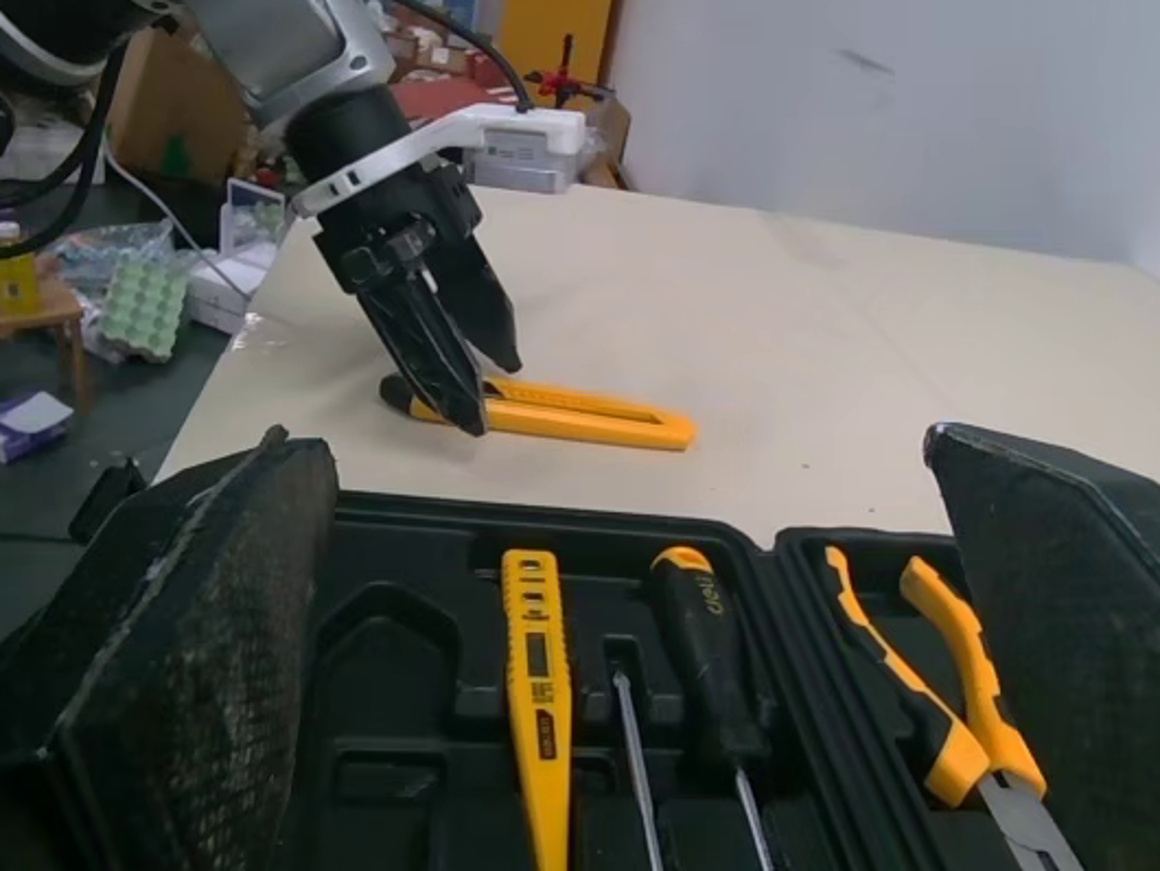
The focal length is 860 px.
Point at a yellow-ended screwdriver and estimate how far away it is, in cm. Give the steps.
Location: (539, 670)
Opposite edges: (511, 720), (570, 717)
Apparent size = √((570 - 511)² + (720 - 717)²) = 59 px
Real size ≈ 1.6 cm
Distance = focal length · real size / apparent size = 860 · 1.6 / 59 = 23.3 cm
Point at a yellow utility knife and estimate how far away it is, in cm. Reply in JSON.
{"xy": [528, 408], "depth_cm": 38.0}
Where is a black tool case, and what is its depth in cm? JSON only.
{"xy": [257, 697], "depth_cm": 7.0}
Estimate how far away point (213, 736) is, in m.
0.063
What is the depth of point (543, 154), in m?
0.321
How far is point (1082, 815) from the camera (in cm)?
7.1
